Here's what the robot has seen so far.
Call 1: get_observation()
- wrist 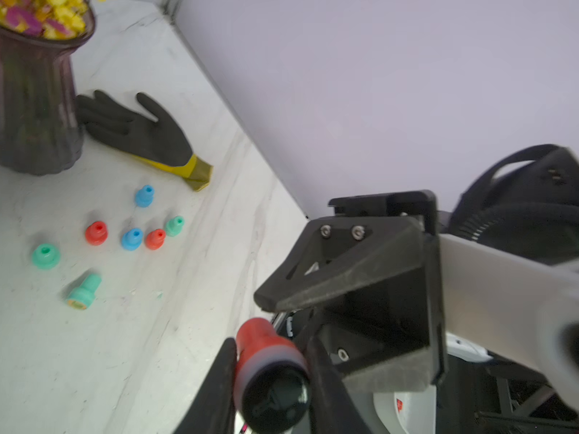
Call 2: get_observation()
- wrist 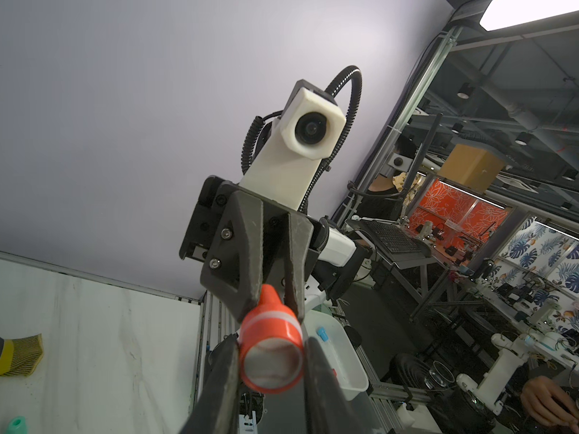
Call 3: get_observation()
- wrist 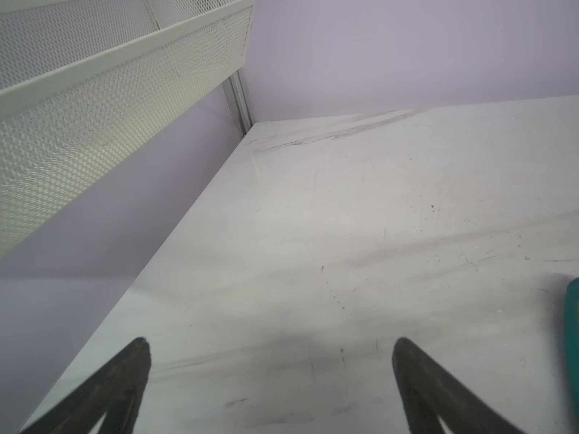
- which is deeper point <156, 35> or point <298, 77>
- Point <298, 77>
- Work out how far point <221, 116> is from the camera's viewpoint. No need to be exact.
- 0.46 m
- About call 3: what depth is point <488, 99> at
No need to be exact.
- 0.39 m
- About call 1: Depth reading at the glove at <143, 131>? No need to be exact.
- 0.42 m
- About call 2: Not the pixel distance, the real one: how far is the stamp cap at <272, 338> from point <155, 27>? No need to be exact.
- 0.63 m
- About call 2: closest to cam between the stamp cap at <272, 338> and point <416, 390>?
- The stamp cap at <272, 338>
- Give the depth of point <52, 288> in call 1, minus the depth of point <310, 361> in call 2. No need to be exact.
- 0.21 m
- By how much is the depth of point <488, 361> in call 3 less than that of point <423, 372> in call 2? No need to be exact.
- 1.03 m
